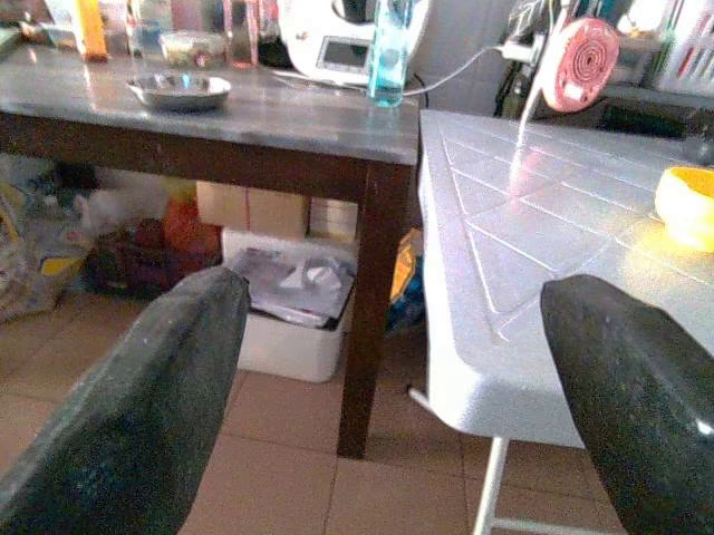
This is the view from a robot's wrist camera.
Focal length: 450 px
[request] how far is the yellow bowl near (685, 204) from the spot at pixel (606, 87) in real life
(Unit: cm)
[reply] Approximately 52.9 cm.
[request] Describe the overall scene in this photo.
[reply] Two tables stand close together in a cluttered room, one with a dark wooden frame and the other with a light top and metal legs. Various containers and household items sit on top, while boxes and bags are stored underneath. Two dark gripper fingers reach into the view from the left and right.
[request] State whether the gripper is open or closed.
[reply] The gripper is open.
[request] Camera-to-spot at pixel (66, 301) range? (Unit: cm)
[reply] Approximately 131.5 cm.
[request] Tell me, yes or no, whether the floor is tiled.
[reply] Yes, the floor is covered in tiles.
